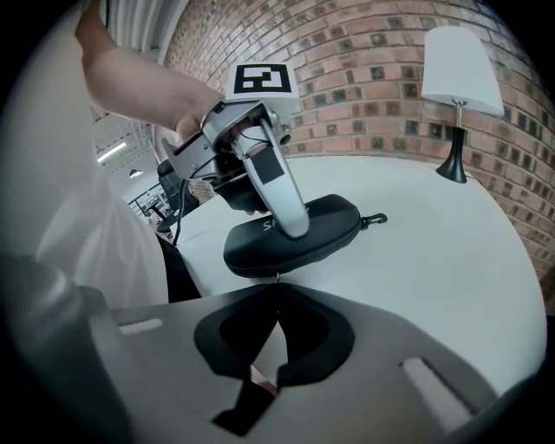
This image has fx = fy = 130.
Q1. If I'm looking through this camera, how far away is the case at (322, 229)? A rough figure will do. Answer in a sentence.
A1. The camera is separated from the case at (322, 229) by 5 inches.

Q2. Which lies at the greater depth: the point at (165, 175) or the point at (194, 155)? Answer in a sentence.
A2. Given the point at (165, 175) and the point at (194, 155), the farther one from the lens is the point at (165, 175).

Q3. how far the case at (322, 229) from the point at (183, 139)
A rough figure will do. Answer in a sentence.
A3. The Euclidean distance from the case at (322, 229) to the point at (183, 139) measures 8 inches.

Q4. What's the z-distance of the point at (183, 139) from the camera? A rough figure will do. Answer in a sentence.
A4. The camera sees the point at (183, 139) at a depth of 5 inches.

Q5. Which is nearest the camera out of the point at (230, 128) and the point at (163, 207)? Answer in a sentence.
A5. Of the point at (230, 128) and the point at (163, 207), the shallower in depth is the point at (230, 128).

Q6. What is the depth value of the point at (356, 249)? A rough figure will do. Answer in a sentence.
A6. The point at (356, 249) lies at roughly 6 inches from the camera.

Q7. How far away from the viewer does the point at (362, 235) sit? A rough figure will do. Answer in a sentence.
A7. The point at (362, 235) is at a depth of 6 inches.

